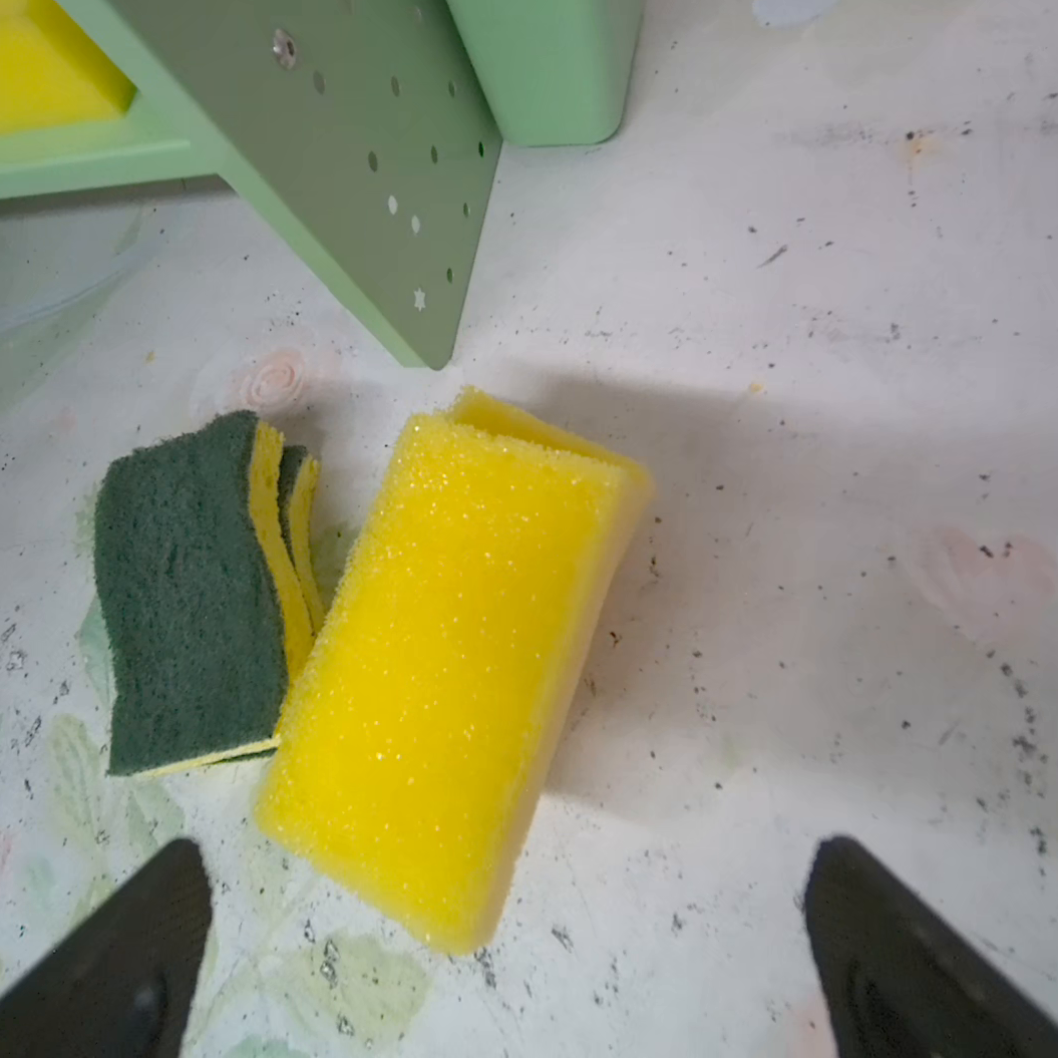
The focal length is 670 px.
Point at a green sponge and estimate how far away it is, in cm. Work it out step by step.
Position in the image: (202, 600)
Endpoints: (189, 435), (216, 761)
Size in the image = sqrt((216 - 189)**2 + (761 - 435)**2) = 327 px
Actual size ~ 11.1 cm
Distance = focal length * actual size / size in the image = 670 * 11.1 / 327 = 22.7 cm
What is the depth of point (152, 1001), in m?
0.078
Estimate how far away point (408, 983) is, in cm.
21.7
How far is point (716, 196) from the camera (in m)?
0.268
